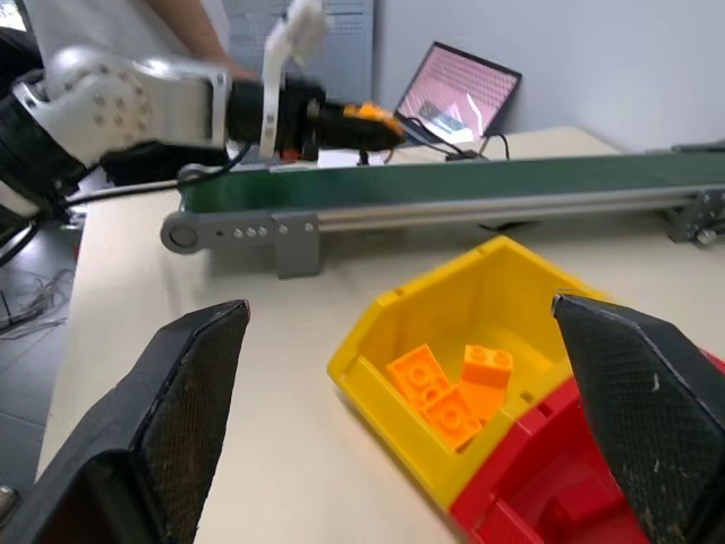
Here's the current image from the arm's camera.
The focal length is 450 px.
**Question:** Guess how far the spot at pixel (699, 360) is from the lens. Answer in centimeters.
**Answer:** 6.7 cm

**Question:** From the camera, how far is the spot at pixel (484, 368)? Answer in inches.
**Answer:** 11.2 in

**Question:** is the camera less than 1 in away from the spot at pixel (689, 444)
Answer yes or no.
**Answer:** no

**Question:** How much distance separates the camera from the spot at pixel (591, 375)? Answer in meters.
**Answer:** 0.087 m

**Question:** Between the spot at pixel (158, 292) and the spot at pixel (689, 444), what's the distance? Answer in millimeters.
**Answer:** 419 mm

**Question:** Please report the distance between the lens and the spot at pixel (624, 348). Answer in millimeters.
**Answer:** 77 mm

